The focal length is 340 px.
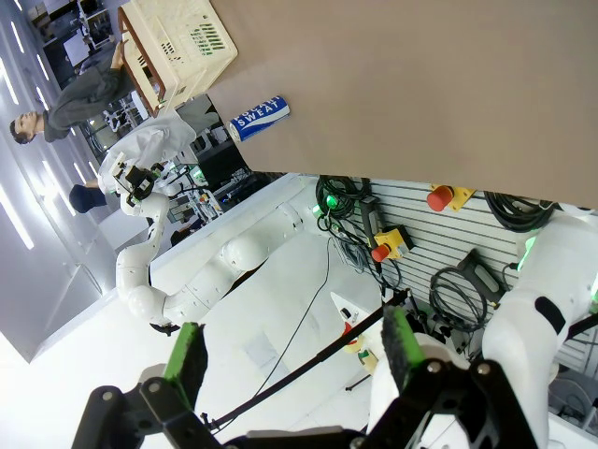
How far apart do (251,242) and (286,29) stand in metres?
0.614

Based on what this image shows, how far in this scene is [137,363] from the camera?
182.7cm

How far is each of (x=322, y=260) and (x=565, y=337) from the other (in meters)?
1.898

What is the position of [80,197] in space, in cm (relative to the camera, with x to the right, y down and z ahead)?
(-126.0, -19.4, 168.1)

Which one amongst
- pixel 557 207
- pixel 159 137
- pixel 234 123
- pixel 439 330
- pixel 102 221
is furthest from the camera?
pixel 102 221

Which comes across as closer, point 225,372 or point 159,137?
point 159,137

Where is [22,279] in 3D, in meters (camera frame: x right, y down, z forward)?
(-2.158, 0.380, 2.005)

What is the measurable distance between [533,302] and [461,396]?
1.197 feet

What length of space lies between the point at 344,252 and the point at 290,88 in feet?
2.306

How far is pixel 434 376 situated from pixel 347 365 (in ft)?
8.465

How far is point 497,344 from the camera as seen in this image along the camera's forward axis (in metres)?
0.349

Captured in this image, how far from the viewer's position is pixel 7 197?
7.702ft

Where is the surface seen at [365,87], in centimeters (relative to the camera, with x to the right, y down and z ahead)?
(10.6, -21.9, 47.3)

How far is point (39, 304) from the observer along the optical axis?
2046 millimetres

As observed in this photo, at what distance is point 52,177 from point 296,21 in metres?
4.744

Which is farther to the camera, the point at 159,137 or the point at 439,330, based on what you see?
the point at 159,137

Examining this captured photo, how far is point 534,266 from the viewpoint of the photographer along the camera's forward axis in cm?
39.9

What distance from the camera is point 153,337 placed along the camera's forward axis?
1858mm

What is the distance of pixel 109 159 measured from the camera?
5.664ft

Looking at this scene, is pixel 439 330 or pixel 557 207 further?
pixel 439 330

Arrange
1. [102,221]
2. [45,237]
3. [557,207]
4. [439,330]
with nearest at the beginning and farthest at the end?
[557,207], [439,330], [45,237], [102,221]

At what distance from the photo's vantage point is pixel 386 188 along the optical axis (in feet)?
2.714

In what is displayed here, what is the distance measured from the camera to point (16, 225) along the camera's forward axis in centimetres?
229.6
